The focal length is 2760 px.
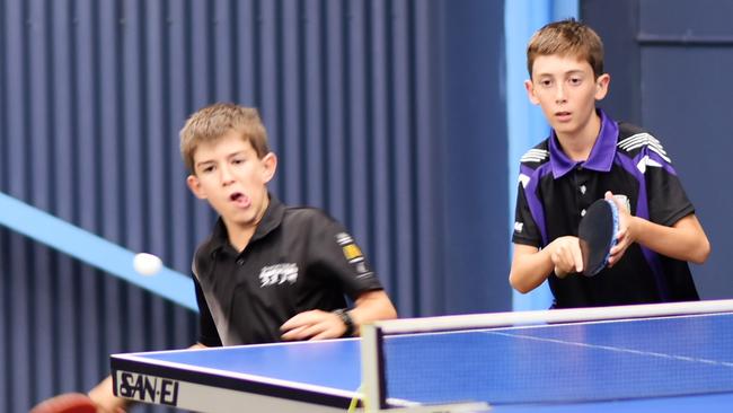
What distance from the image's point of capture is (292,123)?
10893 mm

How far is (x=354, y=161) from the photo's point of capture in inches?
435

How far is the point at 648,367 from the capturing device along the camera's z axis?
531cm

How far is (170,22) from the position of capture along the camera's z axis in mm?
10762

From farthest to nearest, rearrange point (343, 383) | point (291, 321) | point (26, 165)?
point (26, 165) → point (291, 321) → point (343, 383)

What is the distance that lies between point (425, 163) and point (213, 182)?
4275 millimetres

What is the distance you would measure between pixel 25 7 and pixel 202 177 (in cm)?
380

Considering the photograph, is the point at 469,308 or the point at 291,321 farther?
the point at 469,308

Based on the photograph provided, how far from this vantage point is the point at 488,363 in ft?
17.6

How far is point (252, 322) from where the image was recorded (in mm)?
6872

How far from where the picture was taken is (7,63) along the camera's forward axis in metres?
10.5

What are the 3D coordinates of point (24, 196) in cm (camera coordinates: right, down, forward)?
(-130, -4, 1048)

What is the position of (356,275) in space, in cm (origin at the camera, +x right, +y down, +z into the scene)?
(-2, 17, 668)

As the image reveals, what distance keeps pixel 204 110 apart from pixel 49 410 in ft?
6.37

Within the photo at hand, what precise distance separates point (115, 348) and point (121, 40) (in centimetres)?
119

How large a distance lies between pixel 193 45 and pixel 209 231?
0.73m

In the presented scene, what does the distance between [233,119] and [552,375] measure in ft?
6.84

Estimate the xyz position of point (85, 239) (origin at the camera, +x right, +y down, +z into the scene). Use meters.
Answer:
(-1.05, 0.12, 10.30)

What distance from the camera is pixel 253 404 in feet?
16.3

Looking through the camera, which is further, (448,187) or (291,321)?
(448,187)

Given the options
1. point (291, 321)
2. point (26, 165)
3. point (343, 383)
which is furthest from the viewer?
point (26, 165)

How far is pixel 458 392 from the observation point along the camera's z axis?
4697 mm
